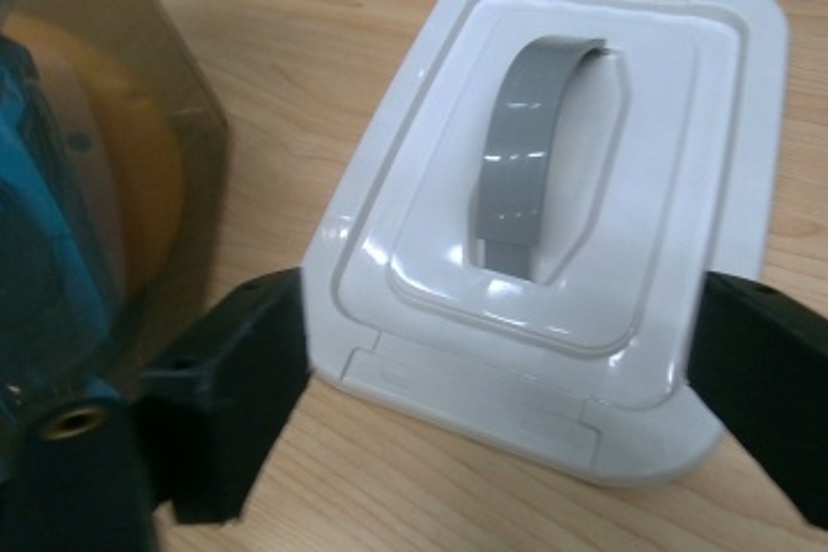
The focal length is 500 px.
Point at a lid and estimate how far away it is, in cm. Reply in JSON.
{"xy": [518, 327], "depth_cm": 19.3}
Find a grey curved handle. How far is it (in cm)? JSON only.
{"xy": [550, 56], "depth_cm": 19.6}
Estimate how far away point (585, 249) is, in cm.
20.3
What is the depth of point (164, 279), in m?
0.23
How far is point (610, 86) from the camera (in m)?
0.24
